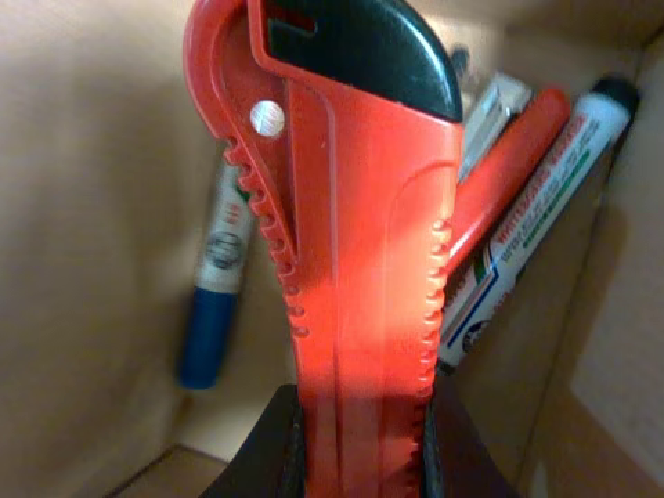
Q1. Distance between the spot at (329,107) and the spot at (324,412) please
(in millimeters)
A1. 47 mm

Q2. What's the depth of the spot at (324,412) in this frame? (in millimeters)
A2. 72 mm

Q3. Checking: how far is the spot at (548,96) from my camera right now? (in millimeters)
A3. 137 mm

Q4. How far is it from the spot at (417,40) over to the spot at (210,228)? (in millimeters)
A4. 133 mm

Q5. Would you say the spot at (417,40) lies more than 40 mm from where the camera is? (Y/N)
A5. Y

Q6. depth of the spot at (210,228)
(in millimeters)
A6. 173 mm

Q7. So how far away from us is the spot at (511,190) in this picture? (in millimeters)
A7. 139 mm

Q8. how far away is the spot at (632,126) from the camera in this shot
(in millimeters)
A8. 134 mm

